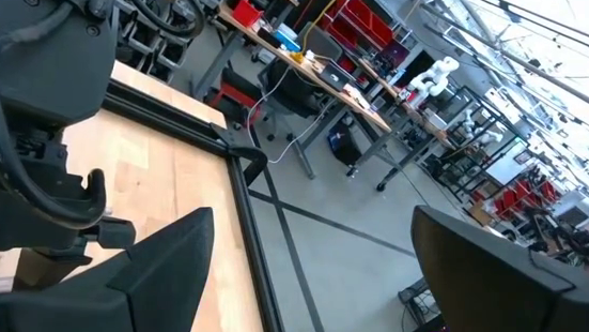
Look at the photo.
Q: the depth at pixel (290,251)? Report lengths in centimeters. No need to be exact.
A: ~206 cm
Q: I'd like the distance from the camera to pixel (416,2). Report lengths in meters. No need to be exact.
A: ~4.88 m
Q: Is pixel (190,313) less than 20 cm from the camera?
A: yep
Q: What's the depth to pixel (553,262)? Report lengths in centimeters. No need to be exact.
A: ~7 cm
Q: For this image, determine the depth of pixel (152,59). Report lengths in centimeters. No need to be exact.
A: ~199 cm
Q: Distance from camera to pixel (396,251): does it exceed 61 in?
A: yep
